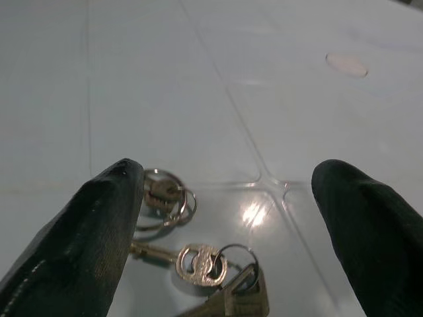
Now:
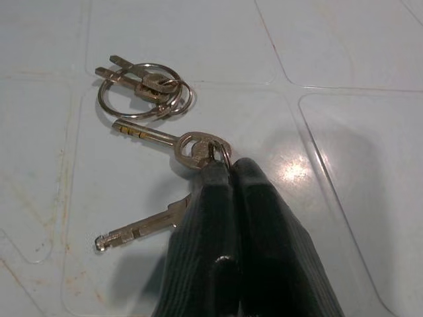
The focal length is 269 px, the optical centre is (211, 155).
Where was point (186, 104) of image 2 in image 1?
[193, 210]
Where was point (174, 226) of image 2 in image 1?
out of view
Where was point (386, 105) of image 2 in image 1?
hidden
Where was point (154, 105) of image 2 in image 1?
[161, 212]
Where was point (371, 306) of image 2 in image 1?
out of view
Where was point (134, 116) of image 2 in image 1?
[145, 226]
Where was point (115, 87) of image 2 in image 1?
hidden
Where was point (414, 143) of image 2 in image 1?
hidden
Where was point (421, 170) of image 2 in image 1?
hidden
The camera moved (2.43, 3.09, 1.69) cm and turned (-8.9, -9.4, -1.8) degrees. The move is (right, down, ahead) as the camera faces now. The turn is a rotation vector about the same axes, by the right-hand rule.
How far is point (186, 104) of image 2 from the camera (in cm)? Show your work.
Match in image 1: (193, 210)
Lens distortion: small
Without the rotation = (193, 210) rotated by (8.9, 9.4, 1.8) degrees = (236, 168)
Disparity in y = 168 - 104 = 64 px
Pixels from centre = 168 - 155 = 13 px
Depth = (focal length * move down - pixels from centre * move ahead) / disparity = (269 * 3.09 - 13 * 1.69) / 64 = (831.21 - 21.97) / 64 = 809.24 / 64 = 12.6 cm
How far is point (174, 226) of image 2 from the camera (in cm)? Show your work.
Match in image 1: out of view, so can't triangulate
Estimated depth: about 9.8 cm
